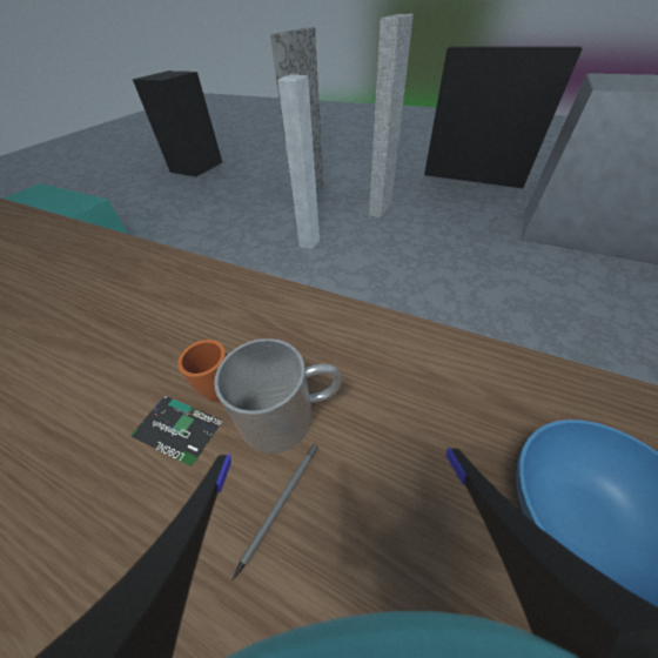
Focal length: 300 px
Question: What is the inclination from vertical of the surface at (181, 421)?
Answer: 90 degrees

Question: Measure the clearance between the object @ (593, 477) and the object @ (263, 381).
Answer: 17 centimetres

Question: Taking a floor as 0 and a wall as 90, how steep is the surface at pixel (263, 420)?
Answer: 90 degrees

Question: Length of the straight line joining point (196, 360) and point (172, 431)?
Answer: 8 centimetres

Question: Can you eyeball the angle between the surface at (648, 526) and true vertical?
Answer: 49 degrees

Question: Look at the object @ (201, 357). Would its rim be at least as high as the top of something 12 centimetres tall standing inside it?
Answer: no

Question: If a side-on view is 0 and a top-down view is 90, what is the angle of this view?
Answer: 48 degrees

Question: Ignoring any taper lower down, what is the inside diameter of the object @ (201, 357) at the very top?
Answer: 4 centimetres

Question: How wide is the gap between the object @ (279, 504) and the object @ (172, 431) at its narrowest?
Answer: 10 centimetres

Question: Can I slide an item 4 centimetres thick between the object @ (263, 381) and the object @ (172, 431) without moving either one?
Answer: no

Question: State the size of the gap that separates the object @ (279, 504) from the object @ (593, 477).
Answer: 18 centimetres

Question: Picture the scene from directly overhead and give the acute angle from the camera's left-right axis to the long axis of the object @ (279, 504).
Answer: 59 degrees

